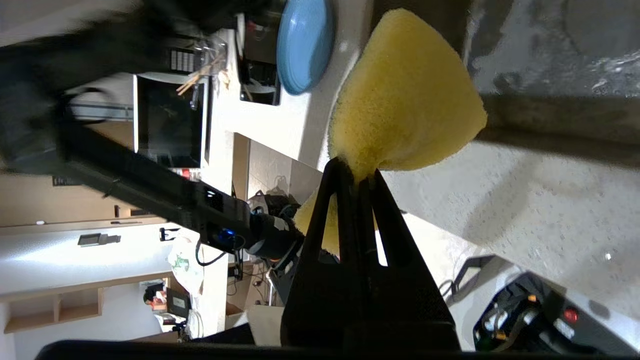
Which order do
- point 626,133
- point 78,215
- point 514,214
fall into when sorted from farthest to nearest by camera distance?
point 78,215
point 626,133
point 514,214

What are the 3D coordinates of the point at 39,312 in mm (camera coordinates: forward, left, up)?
(4305, 3769, -1791)

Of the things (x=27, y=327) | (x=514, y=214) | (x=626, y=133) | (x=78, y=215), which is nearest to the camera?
(x=514, y=214)

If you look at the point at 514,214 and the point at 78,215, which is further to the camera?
the point at 78,215

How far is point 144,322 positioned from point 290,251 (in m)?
5.237

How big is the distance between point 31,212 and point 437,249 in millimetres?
3325

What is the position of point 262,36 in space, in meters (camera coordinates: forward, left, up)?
(0.908, 0.162, 0.406)

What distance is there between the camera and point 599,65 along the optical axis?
0.391 metres

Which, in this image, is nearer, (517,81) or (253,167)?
(517,81)

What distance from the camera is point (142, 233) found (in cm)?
324.9

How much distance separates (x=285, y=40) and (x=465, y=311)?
0.951 m

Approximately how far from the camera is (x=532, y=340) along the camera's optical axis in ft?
2.768

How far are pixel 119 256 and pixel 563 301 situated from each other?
3.574 m

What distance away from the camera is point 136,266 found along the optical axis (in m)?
3.282

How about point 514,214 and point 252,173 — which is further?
point 252,173

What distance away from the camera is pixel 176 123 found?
4.279 ft

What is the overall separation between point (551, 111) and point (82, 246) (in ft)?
12.102

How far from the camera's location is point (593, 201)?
23.0cm

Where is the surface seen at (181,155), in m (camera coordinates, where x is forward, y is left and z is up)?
(1.390, 0.599, 0.108)

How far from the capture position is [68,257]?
9.761ft

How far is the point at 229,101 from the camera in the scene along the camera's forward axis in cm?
110.7

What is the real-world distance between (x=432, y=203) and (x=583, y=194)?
14.6 cm

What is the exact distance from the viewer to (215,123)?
52.21 inches
